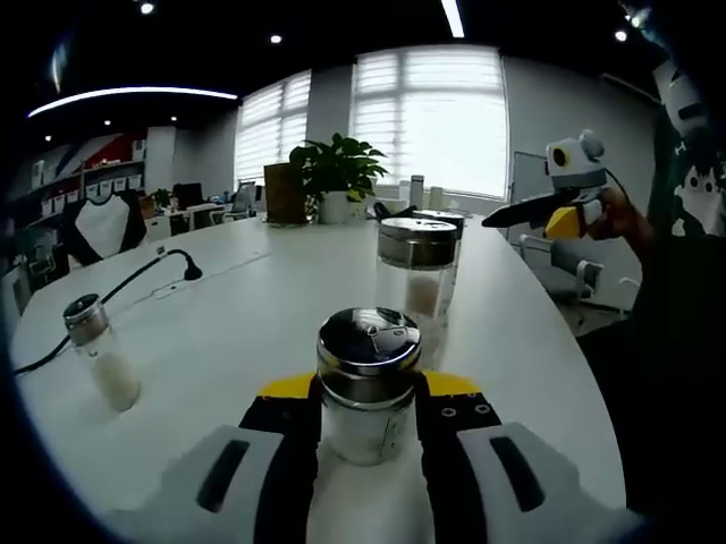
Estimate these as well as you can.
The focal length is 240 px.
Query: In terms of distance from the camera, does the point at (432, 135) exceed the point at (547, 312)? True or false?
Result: true
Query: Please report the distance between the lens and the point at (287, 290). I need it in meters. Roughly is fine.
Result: 0.3
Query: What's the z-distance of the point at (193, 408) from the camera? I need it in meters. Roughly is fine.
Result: 0.1
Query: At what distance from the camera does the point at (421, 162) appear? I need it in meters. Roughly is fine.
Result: 2.2
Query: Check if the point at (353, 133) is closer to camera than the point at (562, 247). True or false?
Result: false
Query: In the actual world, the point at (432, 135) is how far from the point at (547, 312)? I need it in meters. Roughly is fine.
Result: 2.3
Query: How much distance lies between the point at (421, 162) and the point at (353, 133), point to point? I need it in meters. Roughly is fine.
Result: 0.9
